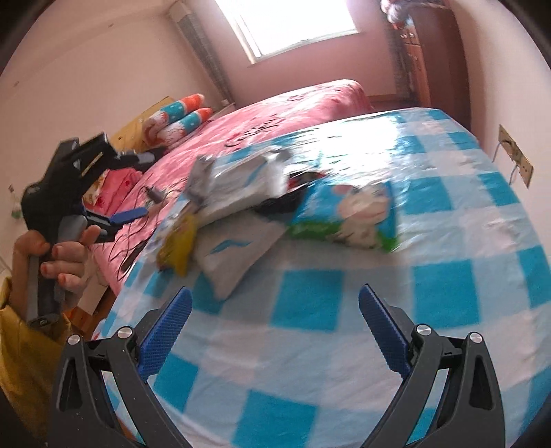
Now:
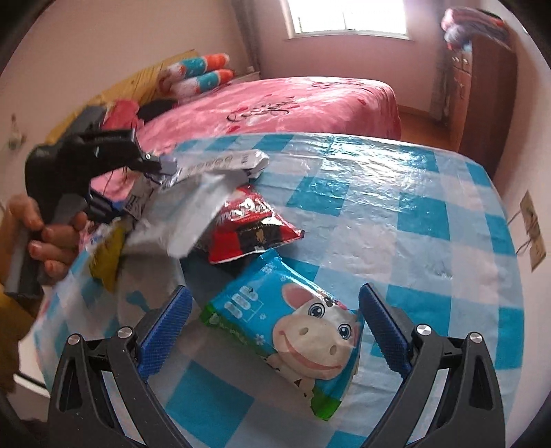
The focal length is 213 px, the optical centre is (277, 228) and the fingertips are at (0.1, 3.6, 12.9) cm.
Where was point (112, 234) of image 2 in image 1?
[181, 219]
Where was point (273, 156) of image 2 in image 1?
[290, 147]
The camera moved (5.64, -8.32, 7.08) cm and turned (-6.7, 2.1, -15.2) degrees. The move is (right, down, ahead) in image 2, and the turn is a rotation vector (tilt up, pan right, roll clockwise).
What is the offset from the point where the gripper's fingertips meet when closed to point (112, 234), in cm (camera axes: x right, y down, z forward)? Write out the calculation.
In image 1: (181, 219)
Lens distortion: too large to triangulate
Depth by eye ≈ 18.1 cm
Right of the camera ≈ -18.1 cm
Down from the camera ≈ 0.7 cm
From the fingertips = (right, down, depth) - fingertips = (-18.1, 0.7, 18.1) - (0.1, 3.6, 12.9) = (-18.2, -2.9, 5.2) cm
If I closed now, would that point be between the fingertips? no
